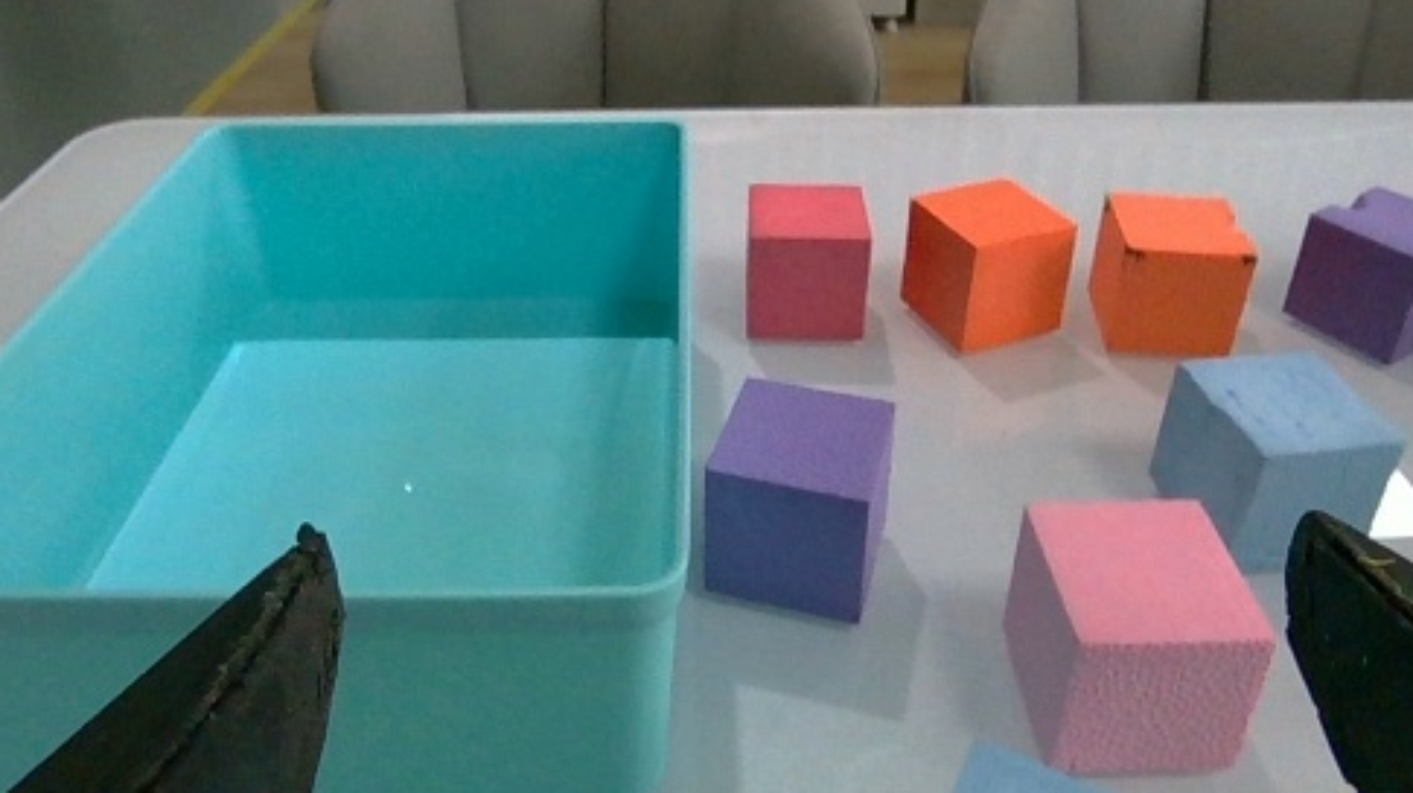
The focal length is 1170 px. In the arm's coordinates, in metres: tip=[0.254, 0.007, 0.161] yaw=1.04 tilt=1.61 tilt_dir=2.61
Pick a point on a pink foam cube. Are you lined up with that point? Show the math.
Pink foam cube: at (1137, 631)
Where the gripper would land if lowered vertically: below the image
Gap right in the image ≈ 0.132 m
Gap up in the image ≈ 0.172 m
Image right, in the arm's axes = (cos(yaw), sin(yaw)) = (cos(1.04), sin(1.04)) = (0.506, 0.862)
Image up, in the arm's axes = (-sin(yaw), cos(yaw)) = (-0.862, 0.506)
Move = gap right * image right + gap up * image up = 0.132 * (0.506, 0.862) + 0.172 * (-0.862, 0.506) = (-0.081, 0.201) m
Target = tip + move = (0.254, 0.007) + (-0.081, 0.201) = (0.173, 0.208) m
Distance to move = sqrt((-0.081)^2 + 0.201^2) = 0.217 m
Lined up (within 0.02 m)? 0.217 >= 0.02, so no
